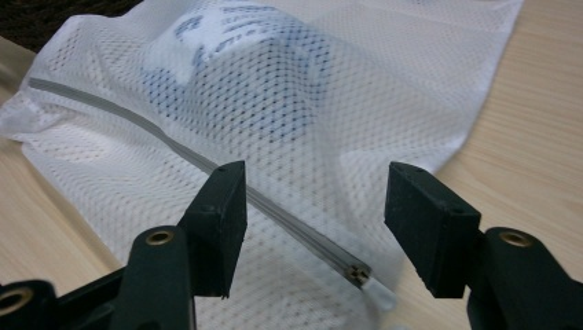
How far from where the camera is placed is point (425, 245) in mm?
78

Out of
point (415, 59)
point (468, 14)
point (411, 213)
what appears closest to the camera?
point (411, 213)

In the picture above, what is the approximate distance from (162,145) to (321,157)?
12.5cm

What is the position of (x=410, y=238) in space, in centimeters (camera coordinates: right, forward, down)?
(3.5, 8.7, 2.2)

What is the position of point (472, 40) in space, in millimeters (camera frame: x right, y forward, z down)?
(198, 323, -135)

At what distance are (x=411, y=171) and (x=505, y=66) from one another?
0.282 meters

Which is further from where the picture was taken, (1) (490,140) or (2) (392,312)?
(1) (490,140)

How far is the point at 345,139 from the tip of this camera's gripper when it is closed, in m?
0.125

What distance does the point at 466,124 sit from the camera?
0.817 ft

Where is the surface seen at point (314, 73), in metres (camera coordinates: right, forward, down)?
(0.018, 0.227, -0.069)

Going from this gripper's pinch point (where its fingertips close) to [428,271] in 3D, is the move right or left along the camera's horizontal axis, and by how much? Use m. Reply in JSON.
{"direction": "right", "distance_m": 0.027}

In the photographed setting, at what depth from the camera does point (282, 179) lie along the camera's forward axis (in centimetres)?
17.2

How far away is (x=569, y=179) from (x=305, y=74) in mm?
203

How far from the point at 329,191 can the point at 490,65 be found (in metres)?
0.244

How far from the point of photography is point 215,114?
0.632 feet

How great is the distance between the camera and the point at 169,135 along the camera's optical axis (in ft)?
0.715

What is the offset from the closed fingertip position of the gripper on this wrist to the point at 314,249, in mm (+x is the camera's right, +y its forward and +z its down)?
(3, 40, 37)

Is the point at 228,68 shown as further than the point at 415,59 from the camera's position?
No

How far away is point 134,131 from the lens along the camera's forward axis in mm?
249

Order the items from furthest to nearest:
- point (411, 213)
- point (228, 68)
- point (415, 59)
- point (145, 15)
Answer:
point (415, 59) → point (145, 15) → point (228, 68) → point (411, 213)

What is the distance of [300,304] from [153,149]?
6.38 inches

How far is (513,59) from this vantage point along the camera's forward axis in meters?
0.299

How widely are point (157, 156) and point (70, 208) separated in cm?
7.6

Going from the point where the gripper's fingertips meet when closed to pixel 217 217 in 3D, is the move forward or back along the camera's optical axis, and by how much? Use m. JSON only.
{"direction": "back", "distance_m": 0.043}

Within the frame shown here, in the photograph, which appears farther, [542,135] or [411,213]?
[542,135]

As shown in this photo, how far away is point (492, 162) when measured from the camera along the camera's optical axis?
0.224 m

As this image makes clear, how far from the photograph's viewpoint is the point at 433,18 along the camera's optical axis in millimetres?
358
